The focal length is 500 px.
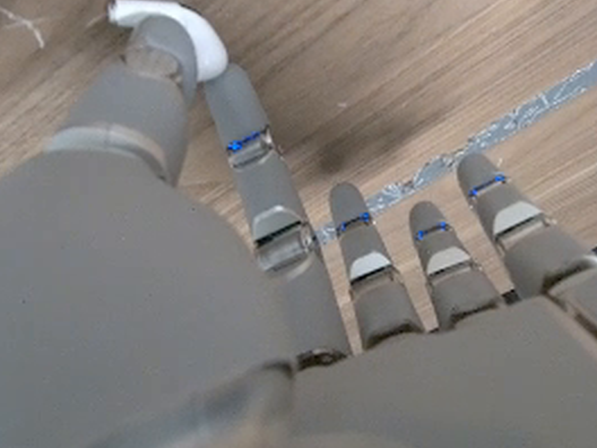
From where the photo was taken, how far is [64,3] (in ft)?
0.41

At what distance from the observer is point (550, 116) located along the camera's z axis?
23.5 centimetres

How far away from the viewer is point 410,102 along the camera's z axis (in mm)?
195

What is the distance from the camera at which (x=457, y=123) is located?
8.50 inches

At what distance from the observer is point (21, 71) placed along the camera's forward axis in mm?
137

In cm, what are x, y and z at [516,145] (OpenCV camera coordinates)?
(10.9, -3.6, 24.8)

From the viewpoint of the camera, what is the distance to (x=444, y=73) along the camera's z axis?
0.19 m

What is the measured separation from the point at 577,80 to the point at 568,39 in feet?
0.10

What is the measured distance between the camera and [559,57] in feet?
0.66

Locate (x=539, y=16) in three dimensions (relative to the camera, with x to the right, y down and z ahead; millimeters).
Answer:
(88, -69, 180)

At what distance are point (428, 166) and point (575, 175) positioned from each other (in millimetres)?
121

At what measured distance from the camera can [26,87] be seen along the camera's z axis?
14.1 cm

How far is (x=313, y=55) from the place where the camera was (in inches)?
6.38

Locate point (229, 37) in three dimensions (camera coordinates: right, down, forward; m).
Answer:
(-0.020, -0.050, 0.147)
